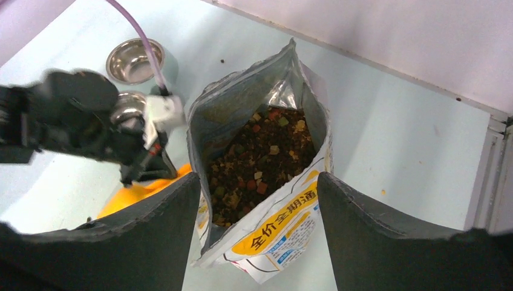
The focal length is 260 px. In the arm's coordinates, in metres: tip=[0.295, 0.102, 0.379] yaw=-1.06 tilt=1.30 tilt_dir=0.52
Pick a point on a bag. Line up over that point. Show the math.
Bag: at (262, 242)
Where the gripper would land: (260, 204)
Gap right in the image ≈ 0.001 m
Gap up in the image ≈ -0.027 m
Image right, in the arm's axes = (cos(yaw), sin(yaw)) = (cos(-1.06), sin(-1.06)) = (0.489, -0.872)
Image up, in the arm's axes = (-sin(yaw), cos(yaw)) = (0.872, 0.489)
Move = gap right × image right + gap up × image up = 0.001 × (0.489, -0.872) + (-0.027) × (0.872, 0.489) = (-0.023, -0.014) m
Goal = tip + move = (0.295, 0.102) + (-0.023, -0.014) = (0.272, 0.088) m
Length of the move = √((-0.023)² + (-0.014)²) = 0.027 m
Already lined up (within 0.02 m)? 0.027 ≥ 0.02, so no
